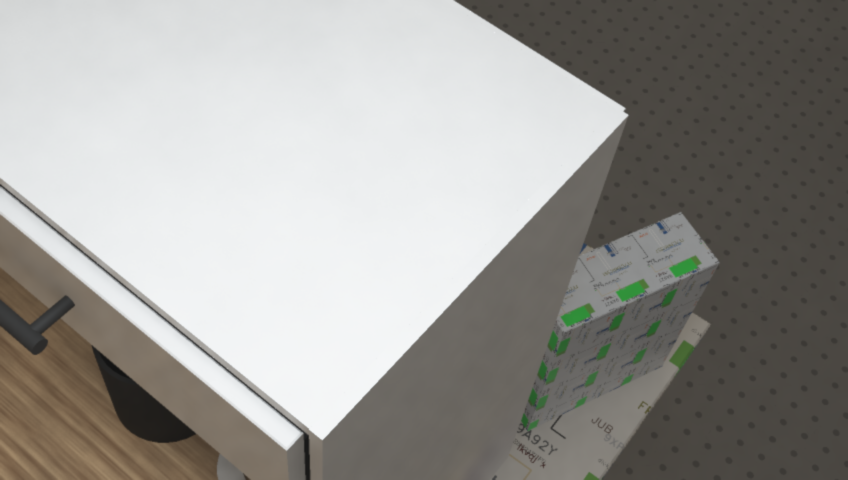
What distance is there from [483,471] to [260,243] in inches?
19.41

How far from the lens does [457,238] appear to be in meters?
0.600

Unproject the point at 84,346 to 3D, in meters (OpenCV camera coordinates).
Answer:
(-0.235, 0.074, 0.772)

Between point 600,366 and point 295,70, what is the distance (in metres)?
0.519

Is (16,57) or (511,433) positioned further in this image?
(511,433)

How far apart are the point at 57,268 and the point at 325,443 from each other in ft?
0.590

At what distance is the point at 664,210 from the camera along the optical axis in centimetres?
202.6

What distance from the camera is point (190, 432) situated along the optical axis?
736mm

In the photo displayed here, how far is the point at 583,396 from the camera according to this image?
43.65 inches

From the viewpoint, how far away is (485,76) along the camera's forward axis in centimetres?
66.5

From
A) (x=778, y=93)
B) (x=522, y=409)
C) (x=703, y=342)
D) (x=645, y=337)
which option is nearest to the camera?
(x=522, y=409)

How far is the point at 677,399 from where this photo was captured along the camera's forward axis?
71.60 inches

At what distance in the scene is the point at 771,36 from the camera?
2.288 meters

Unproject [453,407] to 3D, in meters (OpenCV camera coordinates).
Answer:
(0.019, 0.110, 0.737)

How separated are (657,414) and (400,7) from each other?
1.251m

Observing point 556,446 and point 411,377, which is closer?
point 411,377

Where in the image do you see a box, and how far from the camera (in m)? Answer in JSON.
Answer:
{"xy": [620, 315], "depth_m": 0.973}

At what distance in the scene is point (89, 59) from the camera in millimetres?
650
